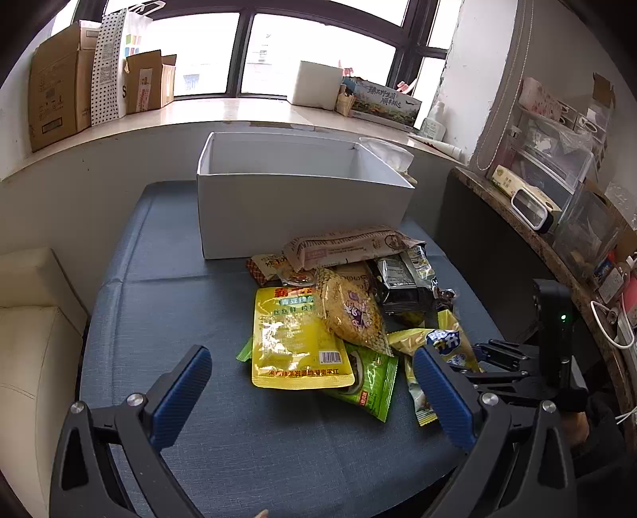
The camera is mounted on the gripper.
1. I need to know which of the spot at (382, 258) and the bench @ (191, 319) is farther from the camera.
spot at (382, 258)
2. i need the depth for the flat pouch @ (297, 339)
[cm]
21.8
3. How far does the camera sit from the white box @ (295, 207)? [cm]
28.5
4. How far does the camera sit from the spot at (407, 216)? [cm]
51.7
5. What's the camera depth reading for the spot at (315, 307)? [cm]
24.2
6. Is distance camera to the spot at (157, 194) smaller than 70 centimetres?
Yes
